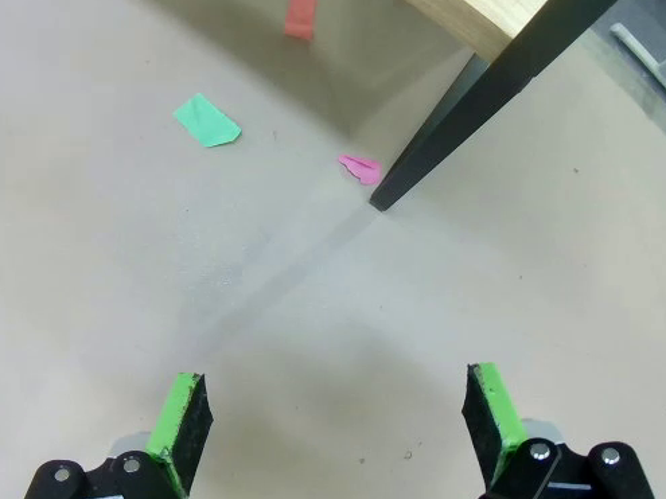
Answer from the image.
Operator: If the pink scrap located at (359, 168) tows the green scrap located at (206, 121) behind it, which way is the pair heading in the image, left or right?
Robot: right
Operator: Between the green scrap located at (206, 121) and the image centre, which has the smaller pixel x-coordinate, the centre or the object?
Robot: the object
